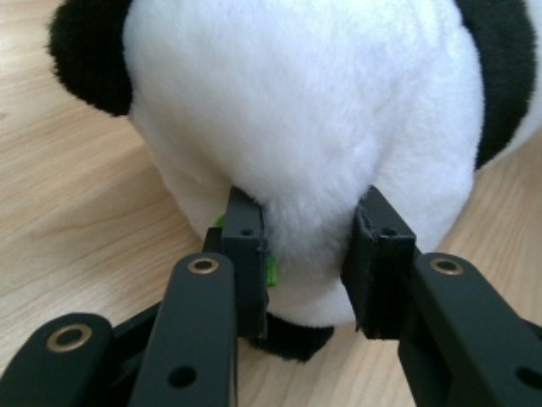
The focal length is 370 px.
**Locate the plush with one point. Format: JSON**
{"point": [312, 109]}

